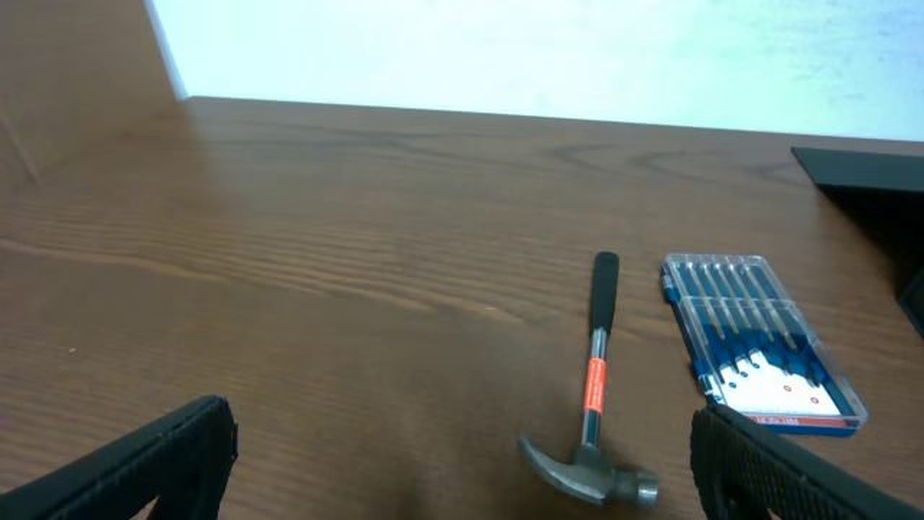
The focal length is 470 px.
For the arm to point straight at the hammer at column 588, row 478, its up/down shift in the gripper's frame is 0.109 m down.
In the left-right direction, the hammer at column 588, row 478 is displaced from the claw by 0.056 m right.
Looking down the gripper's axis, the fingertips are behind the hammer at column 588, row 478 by 0.076 m.
